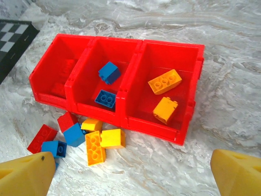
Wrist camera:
Input: How deep is the red tray located at (122, 118) relative to the fingertips, in the gripper's pointing direction? [cm] Number only.
Output: 18.5
Input: How far should the hand move laterally to line up with the red tray located at (122, 118)? [cm] Number only. Positive means right.
Output: -1.6
